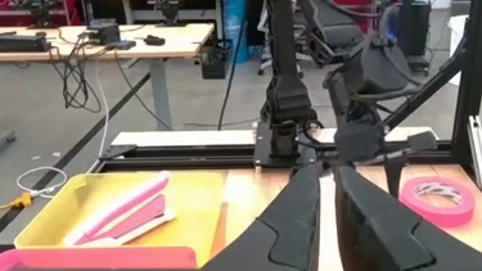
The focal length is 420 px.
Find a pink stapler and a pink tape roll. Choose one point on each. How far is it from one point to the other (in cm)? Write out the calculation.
Pink stapler: pixel (138, 213), depth ≈ 63.8 cm
Pink tape roll: pixel (451, 216), depth ≈ 66.3 cm
Difference in the image plane ≈ 49.2 cm
Depth difference = 66.3 - 63.8 = 2.5 cm
Straight-line distance = √(difference in the image plane² + depth difference²) = √(49.2² + 2.5²) = 49.3 cm
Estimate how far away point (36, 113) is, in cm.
330.3
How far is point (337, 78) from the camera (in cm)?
56.4
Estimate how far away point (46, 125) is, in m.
3.100
